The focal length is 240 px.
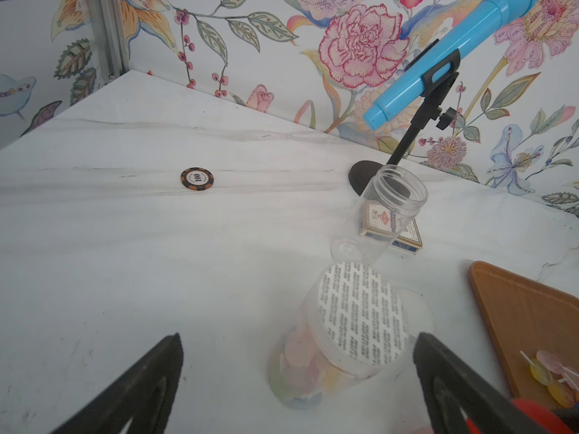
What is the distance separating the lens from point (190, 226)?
27.8cm

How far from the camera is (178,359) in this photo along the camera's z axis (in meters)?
0.10

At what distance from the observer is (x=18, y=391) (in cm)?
16.6

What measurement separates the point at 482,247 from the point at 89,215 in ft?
1.82

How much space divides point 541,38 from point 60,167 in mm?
763

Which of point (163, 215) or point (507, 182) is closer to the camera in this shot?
point (163, 215)

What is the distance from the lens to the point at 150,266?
9.38 inches

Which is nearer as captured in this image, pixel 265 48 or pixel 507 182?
pixel 265 48

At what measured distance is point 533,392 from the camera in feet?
0.82

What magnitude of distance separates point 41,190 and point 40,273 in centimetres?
9.8

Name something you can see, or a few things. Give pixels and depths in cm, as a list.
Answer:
- brown tray [541,320]: 32.2 cm
- poker chip [196,178]: 32.6 cm

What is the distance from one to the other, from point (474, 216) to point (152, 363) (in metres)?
0.56

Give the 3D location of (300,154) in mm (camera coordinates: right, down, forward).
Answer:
(20, -104, 433)

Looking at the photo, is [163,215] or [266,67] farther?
[266,67]

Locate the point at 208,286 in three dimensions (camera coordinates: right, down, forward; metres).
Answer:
(-0.077, 0.063, 0.240)

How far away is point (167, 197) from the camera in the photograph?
0.969 feet

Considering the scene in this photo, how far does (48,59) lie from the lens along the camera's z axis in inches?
14.86

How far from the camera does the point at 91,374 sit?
179 millimetres
